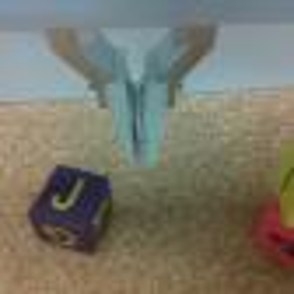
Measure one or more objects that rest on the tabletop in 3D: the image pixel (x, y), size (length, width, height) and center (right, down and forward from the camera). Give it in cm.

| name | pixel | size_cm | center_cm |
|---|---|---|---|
| purple letter cube | [71, 208] | [3.4, 3.4, 3.6] | [-4.2, 3.8, 21.4] |

